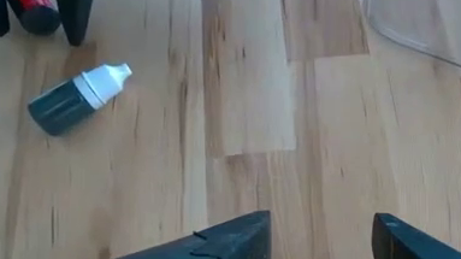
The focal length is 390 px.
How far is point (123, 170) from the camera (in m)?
0.186
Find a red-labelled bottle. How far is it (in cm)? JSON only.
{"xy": [30, 3], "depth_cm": 19.8}
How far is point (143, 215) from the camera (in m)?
0.179
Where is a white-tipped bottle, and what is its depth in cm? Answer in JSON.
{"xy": [61, 107], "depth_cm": 18.0}
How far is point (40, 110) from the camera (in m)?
0.178
